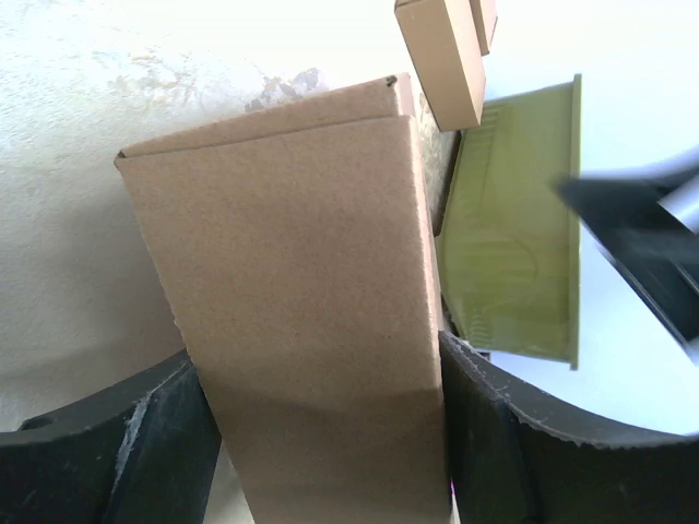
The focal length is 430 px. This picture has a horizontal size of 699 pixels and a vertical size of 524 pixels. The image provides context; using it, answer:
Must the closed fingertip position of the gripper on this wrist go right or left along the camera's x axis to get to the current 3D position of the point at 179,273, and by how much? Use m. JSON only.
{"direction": "left", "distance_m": 0.031}

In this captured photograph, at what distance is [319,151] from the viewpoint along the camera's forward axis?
7.9 centimetres

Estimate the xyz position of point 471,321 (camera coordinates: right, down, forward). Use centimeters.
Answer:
(14.8, 7.2, 54.9)

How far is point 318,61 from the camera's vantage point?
30.7 centimetres

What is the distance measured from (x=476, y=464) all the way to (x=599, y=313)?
78.1cm

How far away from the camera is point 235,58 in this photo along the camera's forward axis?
233 millimetres

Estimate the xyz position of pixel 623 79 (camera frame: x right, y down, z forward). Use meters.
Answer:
(0.448, -0.313, 0.707)

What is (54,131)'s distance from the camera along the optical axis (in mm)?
153

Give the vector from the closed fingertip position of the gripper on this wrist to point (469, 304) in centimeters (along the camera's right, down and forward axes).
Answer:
(14.5, 2.3, 37.1)

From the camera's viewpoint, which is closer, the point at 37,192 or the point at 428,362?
the point at 428,362

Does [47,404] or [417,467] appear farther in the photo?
[47,404]

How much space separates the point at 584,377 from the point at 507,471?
0.823 metres

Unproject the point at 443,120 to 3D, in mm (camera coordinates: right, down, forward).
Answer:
(112, -186, 545)

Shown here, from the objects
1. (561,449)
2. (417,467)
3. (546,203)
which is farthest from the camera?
(546,203)

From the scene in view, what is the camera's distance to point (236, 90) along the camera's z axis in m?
0.235

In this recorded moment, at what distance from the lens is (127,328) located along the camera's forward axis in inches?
7.06

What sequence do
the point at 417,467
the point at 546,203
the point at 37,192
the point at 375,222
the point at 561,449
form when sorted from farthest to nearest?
the point at 546,203 > the point at 37,192 > the point at 417,467 > the point at 375,222 > the point at 561,449

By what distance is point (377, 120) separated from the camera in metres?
0.076

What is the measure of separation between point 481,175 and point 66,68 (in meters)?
0.473

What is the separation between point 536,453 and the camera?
0.201ft

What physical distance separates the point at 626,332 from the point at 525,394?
2.586 feet

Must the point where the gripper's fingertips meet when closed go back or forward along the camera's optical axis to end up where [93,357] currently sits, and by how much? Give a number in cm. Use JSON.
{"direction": "forward", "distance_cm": 1.8}

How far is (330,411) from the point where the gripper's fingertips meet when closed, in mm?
46

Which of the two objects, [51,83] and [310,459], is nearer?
[310,459]

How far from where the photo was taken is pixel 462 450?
0.331 feet

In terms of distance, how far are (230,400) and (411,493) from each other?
53 mm

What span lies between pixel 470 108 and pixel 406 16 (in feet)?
0.456
